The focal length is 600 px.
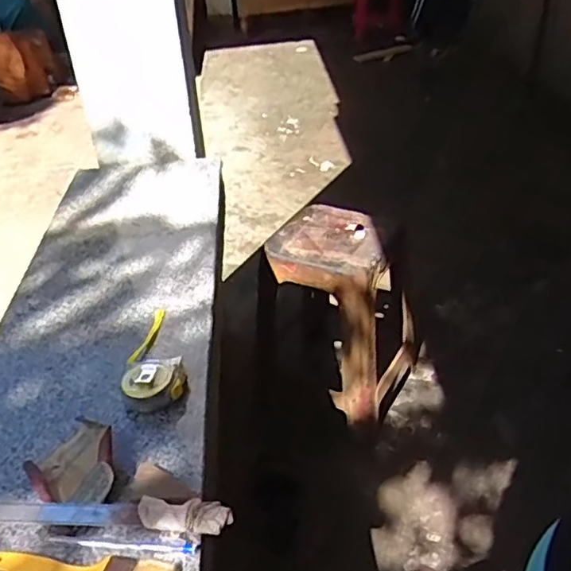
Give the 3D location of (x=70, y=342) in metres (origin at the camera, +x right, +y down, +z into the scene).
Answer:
(-0.283, 0.075, 0.786)

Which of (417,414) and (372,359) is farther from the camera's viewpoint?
(417,414)

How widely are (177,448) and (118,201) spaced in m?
0.612

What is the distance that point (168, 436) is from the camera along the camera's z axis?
2.113 ft

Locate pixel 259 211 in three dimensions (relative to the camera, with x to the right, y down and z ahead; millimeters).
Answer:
(-104, -295, 2432)

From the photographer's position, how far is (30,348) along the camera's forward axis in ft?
2.546

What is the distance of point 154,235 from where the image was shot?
3.341 feet

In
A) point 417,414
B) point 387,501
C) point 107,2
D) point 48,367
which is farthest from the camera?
point 417,414

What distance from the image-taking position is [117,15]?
115.0cm

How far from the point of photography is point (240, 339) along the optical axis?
1.443 m

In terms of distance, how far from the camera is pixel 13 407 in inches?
27.27

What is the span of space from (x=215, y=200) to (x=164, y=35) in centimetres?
34.7

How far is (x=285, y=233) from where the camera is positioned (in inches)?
53.76

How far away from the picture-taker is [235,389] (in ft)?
4.362

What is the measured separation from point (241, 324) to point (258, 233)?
757 mm

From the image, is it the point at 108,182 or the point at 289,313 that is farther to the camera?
the point at 289,313

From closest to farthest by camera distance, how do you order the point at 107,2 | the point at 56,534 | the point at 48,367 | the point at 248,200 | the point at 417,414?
the point at 56,534, the point at 48,367, the point at 107,2, the point at 417,414, the point at 248,200

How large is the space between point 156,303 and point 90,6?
626mm

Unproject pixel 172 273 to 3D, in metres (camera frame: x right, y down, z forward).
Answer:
(-0.171, -0.018, 0.906)

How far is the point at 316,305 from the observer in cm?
158.9

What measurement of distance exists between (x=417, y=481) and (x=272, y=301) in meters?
0.574

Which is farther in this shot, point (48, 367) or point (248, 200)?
point (248, 200)

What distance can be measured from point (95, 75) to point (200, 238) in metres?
0.436
